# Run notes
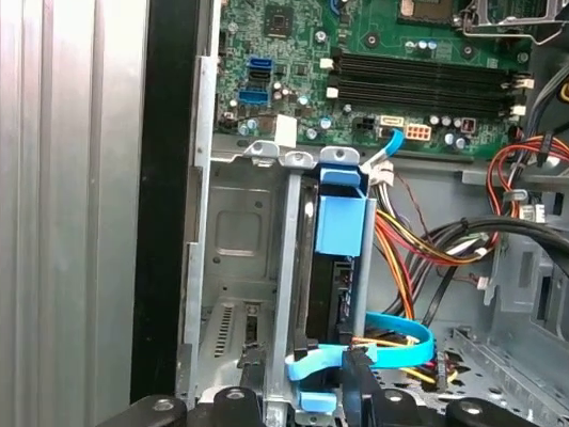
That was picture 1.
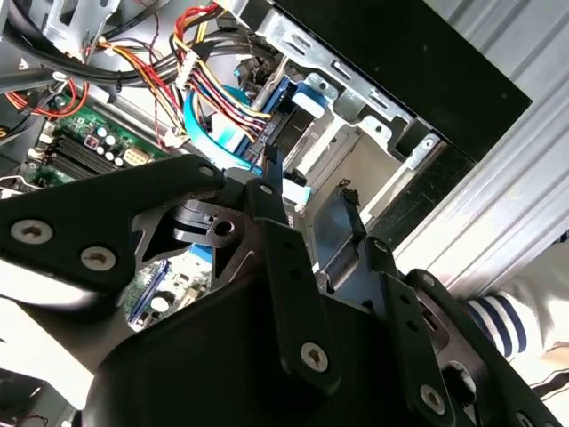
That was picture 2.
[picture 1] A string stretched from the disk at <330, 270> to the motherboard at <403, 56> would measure twenty-one centimetres.
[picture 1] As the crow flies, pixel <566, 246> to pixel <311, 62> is twenty-one centimetres.
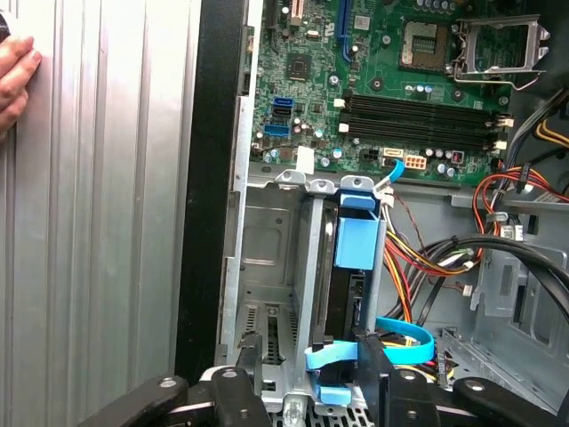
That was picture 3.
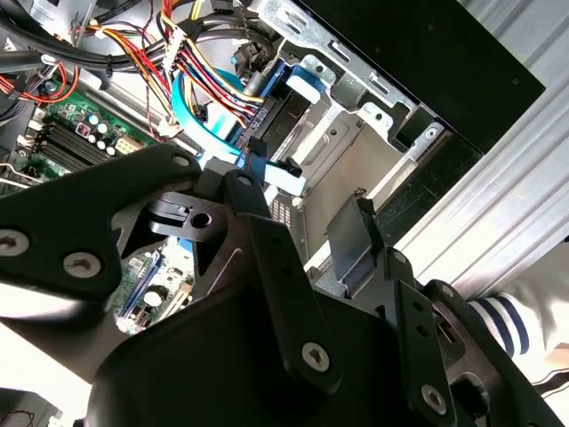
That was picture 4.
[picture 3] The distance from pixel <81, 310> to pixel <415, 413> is thirty-five centimetres.
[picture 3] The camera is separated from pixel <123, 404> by nine centimetres.
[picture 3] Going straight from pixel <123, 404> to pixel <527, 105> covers forty centimetres.
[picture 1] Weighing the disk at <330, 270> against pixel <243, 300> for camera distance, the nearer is the disk at <330, 270>.
